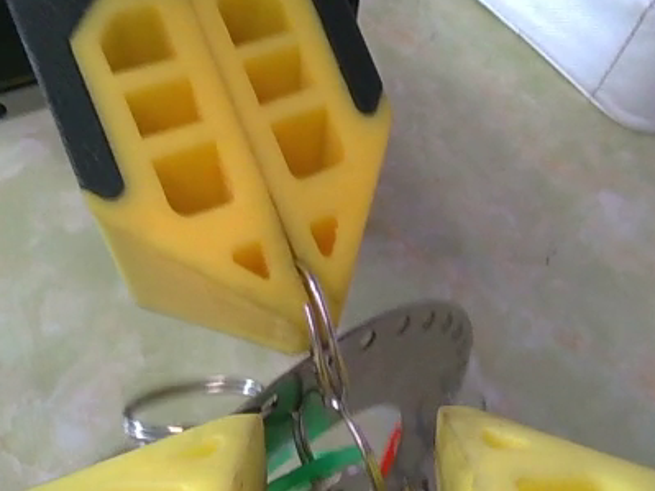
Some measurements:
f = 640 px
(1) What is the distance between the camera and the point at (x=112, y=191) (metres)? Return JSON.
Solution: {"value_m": 0.093}
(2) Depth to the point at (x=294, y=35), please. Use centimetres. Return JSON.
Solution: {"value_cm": 10.3}
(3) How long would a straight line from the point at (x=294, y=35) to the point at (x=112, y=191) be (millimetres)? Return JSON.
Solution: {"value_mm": 38}
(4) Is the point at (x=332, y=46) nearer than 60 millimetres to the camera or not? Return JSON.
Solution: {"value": false}
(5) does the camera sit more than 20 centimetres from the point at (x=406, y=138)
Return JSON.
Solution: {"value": true}
